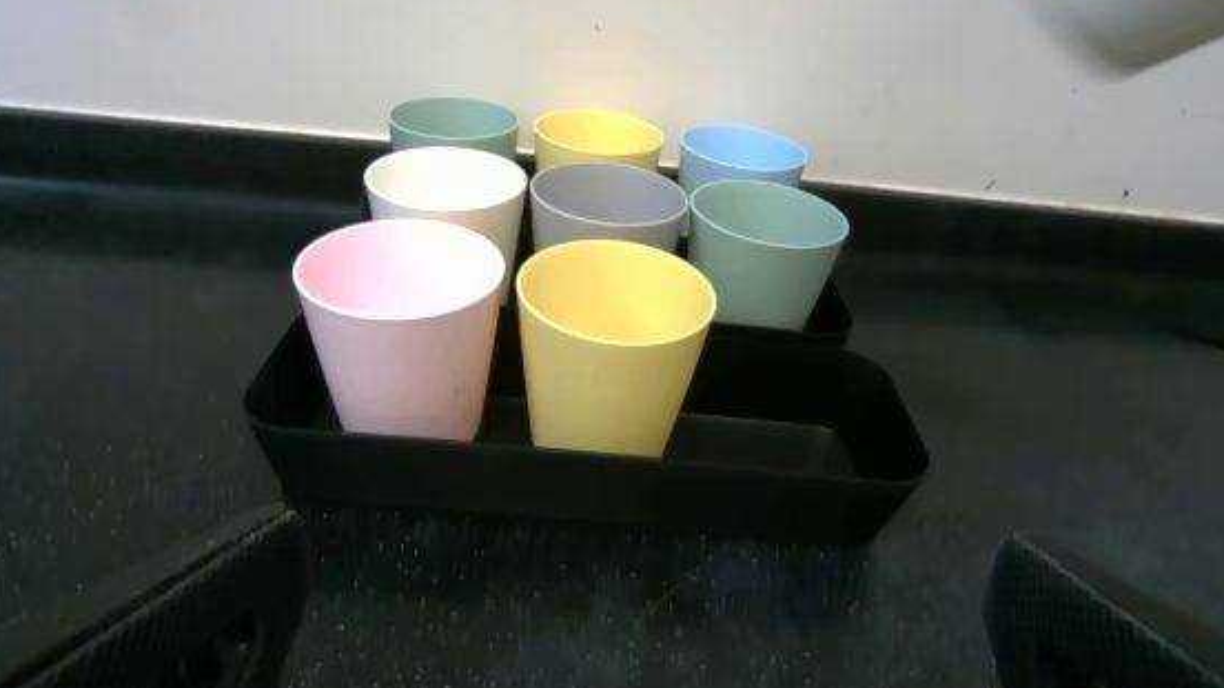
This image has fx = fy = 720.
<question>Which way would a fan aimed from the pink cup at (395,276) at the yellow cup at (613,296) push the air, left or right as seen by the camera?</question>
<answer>right</answer>
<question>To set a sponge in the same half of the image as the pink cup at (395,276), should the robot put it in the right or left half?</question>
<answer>left</answer>
